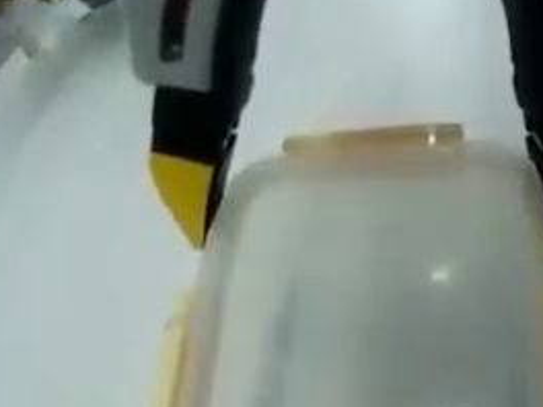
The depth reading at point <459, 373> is 131mm.
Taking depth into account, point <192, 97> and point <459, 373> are 122mm apart.
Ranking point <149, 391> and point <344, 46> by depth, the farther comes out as point <344, 46>.
